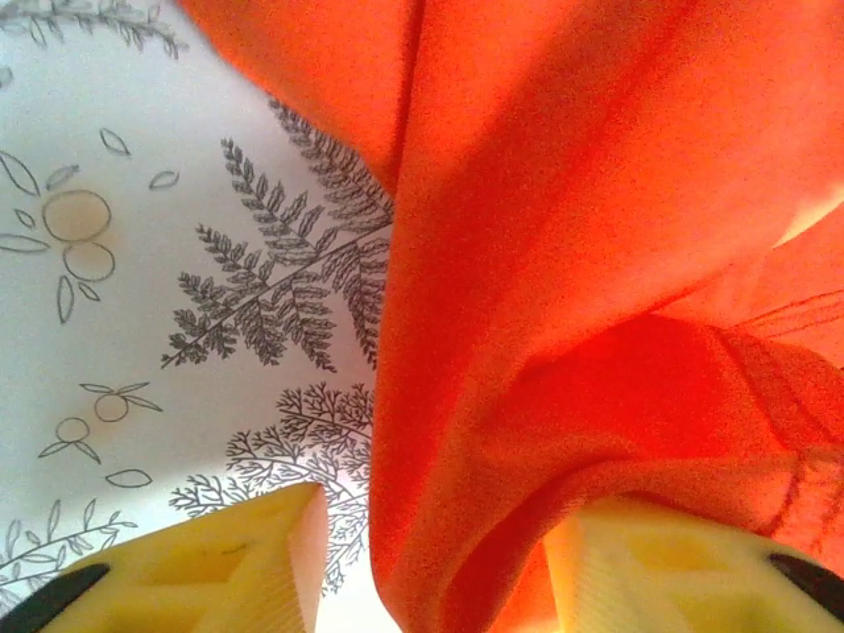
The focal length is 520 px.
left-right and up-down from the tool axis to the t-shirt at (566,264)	Right: 2.9 centimetres and up: 3.2 centimetres
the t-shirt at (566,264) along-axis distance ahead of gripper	3.9 centimetres
